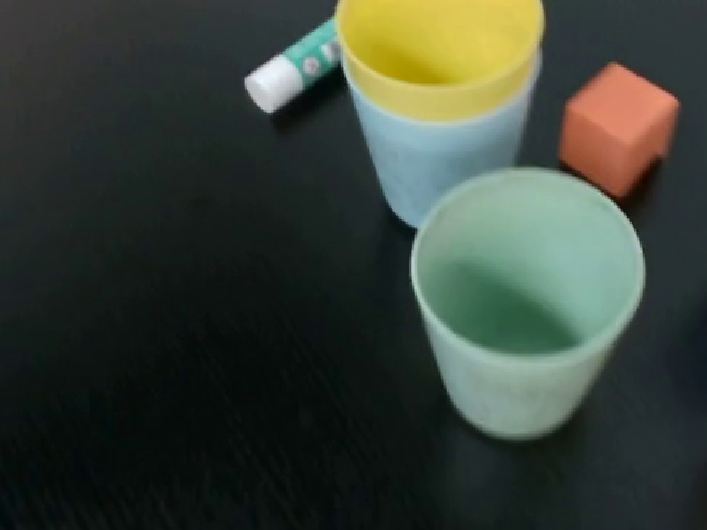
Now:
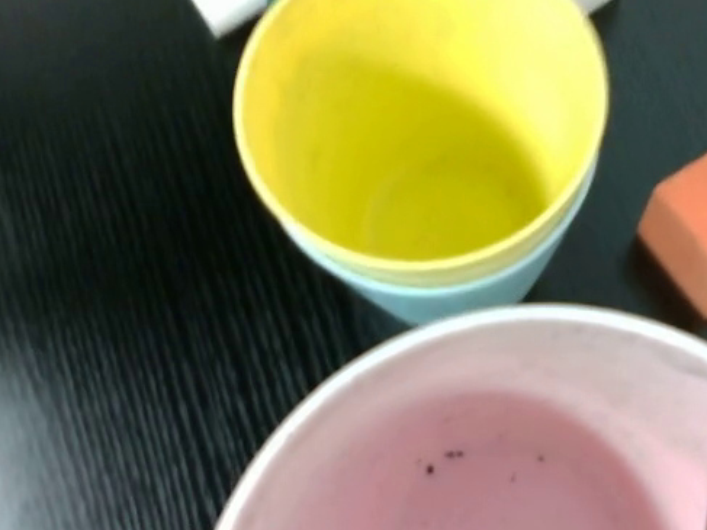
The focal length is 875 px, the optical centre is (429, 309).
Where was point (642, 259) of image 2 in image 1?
[564, 172]
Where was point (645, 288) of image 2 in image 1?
hidden
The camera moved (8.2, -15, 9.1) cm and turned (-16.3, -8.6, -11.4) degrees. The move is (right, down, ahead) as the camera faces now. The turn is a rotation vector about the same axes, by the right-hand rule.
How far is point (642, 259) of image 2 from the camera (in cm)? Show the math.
In image 1: (564, 172)
Lens distortion: small
With the camera's turn undone = (564, 172) rotated by (16.3, 8.6, 11.4) degrees = (776, -64)
Parallax in y = -64 - 259 = -323 px
Pixels from centre = -64 - 309 = -373 px
Depth = (focal length * move down - pixels from centre * move ahead) / parallax = (875 * (-15) - (-373) * 9.1) / (-323) = (-13125 - (-3394.3)) / (-323) = -9730.7 / (-323) = 30.1 cm
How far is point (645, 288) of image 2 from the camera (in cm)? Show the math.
In image 1: hidden, so can't triangulate
Estimated depth ~ 29.8 cm
